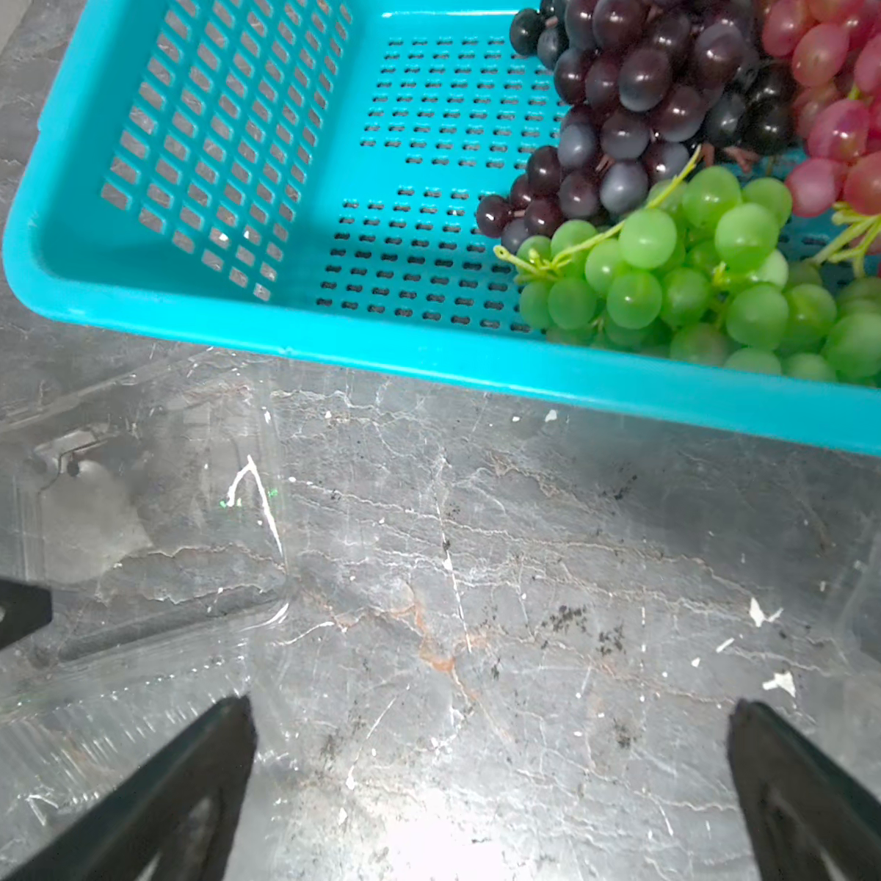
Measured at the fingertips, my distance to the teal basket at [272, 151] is 10.4 in.
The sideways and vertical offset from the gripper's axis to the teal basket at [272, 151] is 4.5 in to the left and 3.9 in up.
